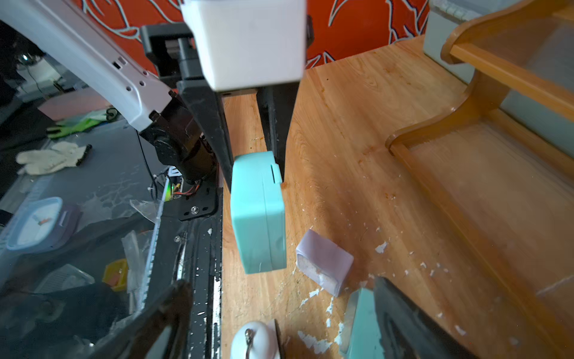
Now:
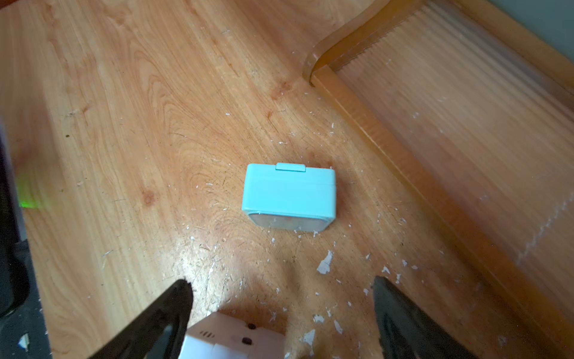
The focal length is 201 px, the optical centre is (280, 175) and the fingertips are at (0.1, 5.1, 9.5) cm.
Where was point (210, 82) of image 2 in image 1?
[328, 138]
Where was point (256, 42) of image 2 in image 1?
[358, 125]
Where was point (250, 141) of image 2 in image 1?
[345, 172]
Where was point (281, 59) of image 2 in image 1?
[372, 135]
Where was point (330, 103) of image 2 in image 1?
[400, 163]
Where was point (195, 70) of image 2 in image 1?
[321, 131]
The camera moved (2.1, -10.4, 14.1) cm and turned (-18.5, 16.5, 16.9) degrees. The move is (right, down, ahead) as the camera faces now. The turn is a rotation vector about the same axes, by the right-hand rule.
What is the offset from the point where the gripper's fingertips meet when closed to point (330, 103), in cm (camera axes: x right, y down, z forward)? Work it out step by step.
Match in image 1: (400, 163)
Lens distortion: small, but non-square pixels can throw off triangulation
Depth: about 19.1 cm
Right of the camera: about 4.7 cm
Down from the camera: about -6.4 cm
From the fingertips = (right, down, depth) - fingertips = (4.7, -6.4, 19.1) - (0.1, 5.1, 9.5) = (4.6, -11.5, 9.6) cm
Would closing now pinch that exact spot? no
